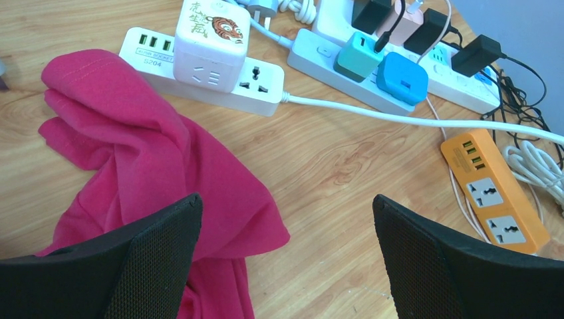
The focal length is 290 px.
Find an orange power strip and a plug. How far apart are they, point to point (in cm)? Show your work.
Orange power strip: pixel (506, 212), depth ≈ 33.5 cm
Plug: pixel (359, 60), depth ≈ 31.6 cm
Difference across the image ≈ 24.9 cm
Depth difference = 33.5 - 31.6 = 1.9 cm
Total distance = sqrt(difference across the image^2 + depth difference^2) = sqrt(24.9^2 + 1.9^2) = 25.0 cm
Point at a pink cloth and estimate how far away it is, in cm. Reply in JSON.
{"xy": [118, 132], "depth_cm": 20.0}
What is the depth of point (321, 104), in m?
0.338
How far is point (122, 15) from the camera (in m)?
0.309
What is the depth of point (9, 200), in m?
0.226
